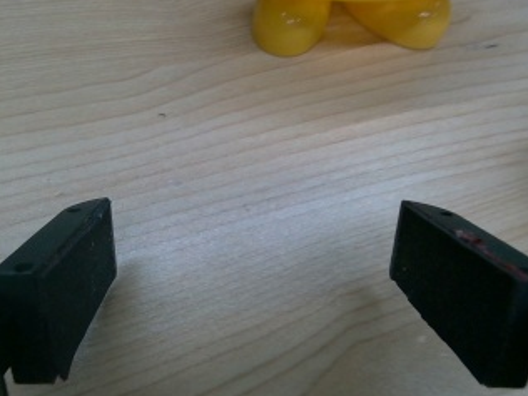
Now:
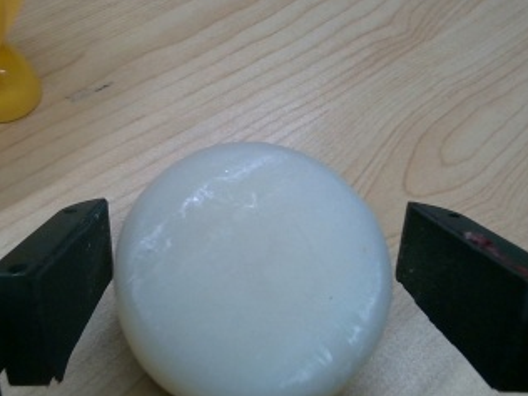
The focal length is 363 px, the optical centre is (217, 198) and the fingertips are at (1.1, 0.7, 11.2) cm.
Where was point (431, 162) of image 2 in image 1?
out of view
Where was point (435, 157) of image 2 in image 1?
out of view
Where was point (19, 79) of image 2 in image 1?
[444, 15]
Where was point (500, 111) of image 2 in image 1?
out of view
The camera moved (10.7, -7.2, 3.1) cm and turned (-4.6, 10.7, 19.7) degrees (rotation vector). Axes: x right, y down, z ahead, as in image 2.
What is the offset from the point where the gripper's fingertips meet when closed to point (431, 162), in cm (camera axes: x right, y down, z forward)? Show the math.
Same point in image 1: out of view, so can't triangulate
Depth by eye ~ 13.6 cm
Right of the camera = (x - centre x) * depth / focal length = (431 - 217) * 13.6 / 363 = 8.0 cm
Down from the camera = (y - centre y) * depth / focal length = (162 - 198) * 13.6 / 363 = -1.3 cm
From the fingertips = (right, down, depth) - fingertips = (8.0, -1.3, 13.6) - (1.1, 0.7, 11.2) = (6.9, -2.0, 2.4) cm
Is that point where the fingertips would close? no
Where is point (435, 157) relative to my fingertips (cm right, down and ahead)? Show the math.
Same point in image 1: out of view, so can't triangulate
Depth by eye ~ 13.7 cm
Right of the camera = (x - centre x) * depth / focal length = (435 - 217) * 13.7 / 363 = 8.2 cm
Down from the camera = (y - centre y) * depth / focal length = (157 - 198) * 13.7 / 363 = -1.5 cm
From the fingertips = (right, down, depth) - fingertips = (8.2, -1.5, 13.7) - (1.1, 0.7, 11.2) = (7.1, -2.2, 2.5) cm
Is that point where the fingertips would close? no
